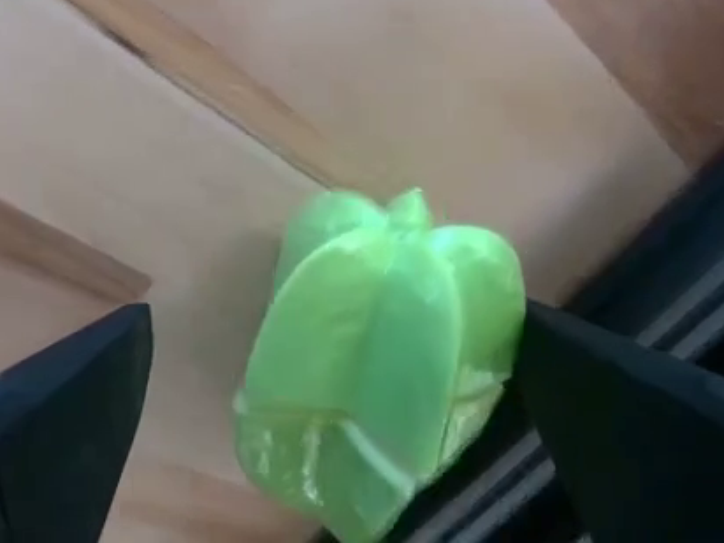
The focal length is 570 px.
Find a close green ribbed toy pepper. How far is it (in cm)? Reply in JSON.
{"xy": [389, 357], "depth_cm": 9.4}
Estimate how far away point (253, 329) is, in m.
0.127
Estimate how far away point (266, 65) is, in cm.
9.9
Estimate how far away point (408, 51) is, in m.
0.103
